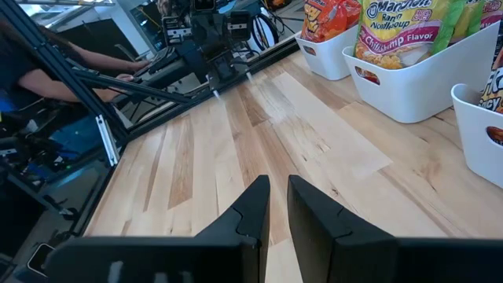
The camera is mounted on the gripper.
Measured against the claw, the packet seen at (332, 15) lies right.
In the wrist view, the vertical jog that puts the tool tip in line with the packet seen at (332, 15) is one hundred eight millimetres up.
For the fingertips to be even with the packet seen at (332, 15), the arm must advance three hundred eighty-nine millimetres.
